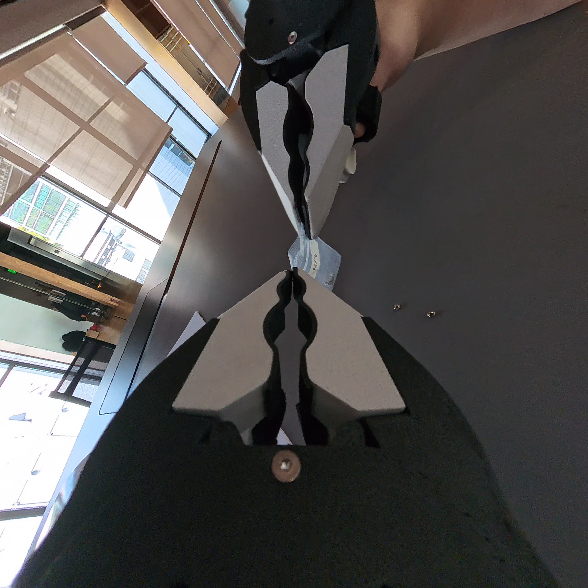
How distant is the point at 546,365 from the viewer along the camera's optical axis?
11.3 centimetres

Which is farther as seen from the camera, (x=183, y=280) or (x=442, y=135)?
(x=183, y=280)

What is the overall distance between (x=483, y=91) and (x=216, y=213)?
16.92 inches

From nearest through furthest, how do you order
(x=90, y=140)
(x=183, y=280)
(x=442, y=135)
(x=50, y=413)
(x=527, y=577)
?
(x=527, y=577) → (x=442, y=135) → (x=183, y=280) → (x=50, y=413) → (x=90, y=140)

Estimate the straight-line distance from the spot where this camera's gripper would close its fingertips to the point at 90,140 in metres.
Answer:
4.975

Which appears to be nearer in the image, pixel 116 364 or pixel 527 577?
pixel 527 577

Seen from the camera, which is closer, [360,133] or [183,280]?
[360,133]

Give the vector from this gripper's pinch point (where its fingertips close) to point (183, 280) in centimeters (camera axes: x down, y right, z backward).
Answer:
(-1.1, -20.3, -30.2)

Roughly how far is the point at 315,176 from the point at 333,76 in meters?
0.052

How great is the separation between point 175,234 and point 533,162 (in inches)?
26.69

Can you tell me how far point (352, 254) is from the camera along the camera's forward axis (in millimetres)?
218

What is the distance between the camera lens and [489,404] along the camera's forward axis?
0.119m

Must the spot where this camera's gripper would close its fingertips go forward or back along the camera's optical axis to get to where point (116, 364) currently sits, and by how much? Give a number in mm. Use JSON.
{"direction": "forward", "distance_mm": 338}

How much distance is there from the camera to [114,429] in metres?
0.061

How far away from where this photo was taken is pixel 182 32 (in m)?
4.678

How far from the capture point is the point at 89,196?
11.285ft

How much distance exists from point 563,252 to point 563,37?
182mm

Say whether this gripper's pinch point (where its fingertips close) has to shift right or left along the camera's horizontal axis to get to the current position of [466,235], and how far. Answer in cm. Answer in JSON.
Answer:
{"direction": "right", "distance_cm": 11.4}

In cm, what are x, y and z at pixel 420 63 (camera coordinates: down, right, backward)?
(-25.7, 14.1, -27.5)

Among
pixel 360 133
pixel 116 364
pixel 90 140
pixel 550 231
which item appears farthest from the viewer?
pixel 90 140

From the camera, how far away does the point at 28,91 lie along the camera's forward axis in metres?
3.096

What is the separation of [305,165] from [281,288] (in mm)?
97

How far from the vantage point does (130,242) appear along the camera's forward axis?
12.253 ft

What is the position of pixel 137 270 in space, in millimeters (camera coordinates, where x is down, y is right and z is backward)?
(-358, -2355, -3723)

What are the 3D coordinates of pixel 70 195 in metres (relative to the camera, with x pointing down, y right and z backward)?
(-1.303, -2.952, -3.264)

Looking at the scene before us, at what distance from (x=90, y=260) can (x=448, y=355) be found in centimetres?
424.3

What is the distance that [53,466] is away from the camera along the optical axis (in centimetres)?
242.0
